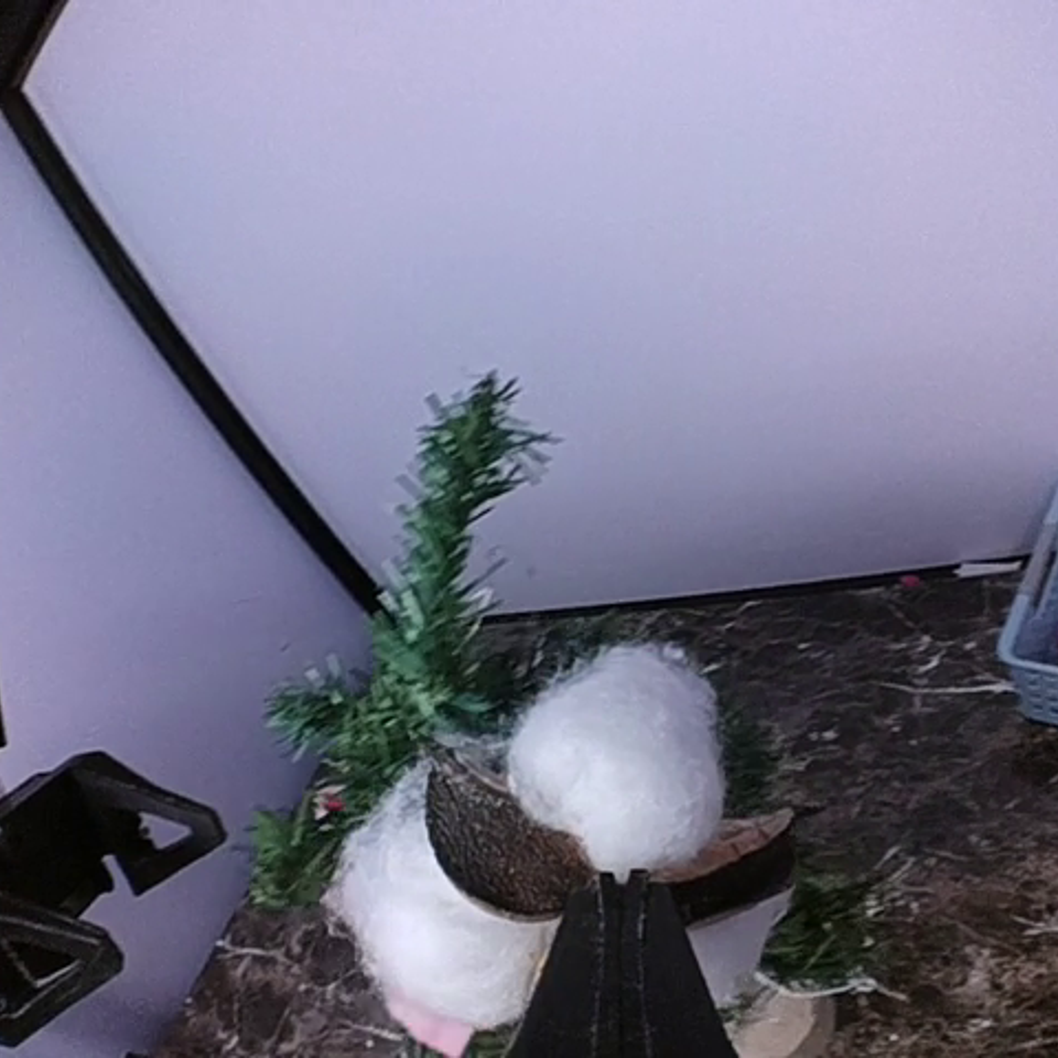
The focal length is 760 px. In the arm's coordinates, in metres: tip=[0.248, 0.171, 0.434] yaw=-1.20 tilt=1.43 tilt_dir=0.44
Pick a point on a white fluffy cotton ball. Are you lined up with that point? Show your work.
White fluffy cotton ball: pixel (616, 750)
Going straight down, the gripper lands at: (620, 913)
Gap right in the picture ≈ 0.010 m
Gap up in the picture ≈ 0.011 m
Picture right, in the arm's axes = (cos(yaw), sin(yaw)) = (cos(-1.20), sin(-1.20)) = (0.362, -0.932)
Picture up, in the arm's axes = (-sin(yaw), cos(yaw)) = (0.932, 0.362)
Move = gap right × picture right + gap up × picture up = 0.010 × (0.362, -0.932) + 0.011 × (0.932, 0.362) = (0.014, -0.005) m
Goal = tip + move = (0.248, 0.171) + (0.014, -0.005) = (0.262, 0.166) m
Distance to move = √(0.014² + (-0.005)²) = 0.015 m
Lined up (within 0.02 m)? 0.015 < 0.02, so yes
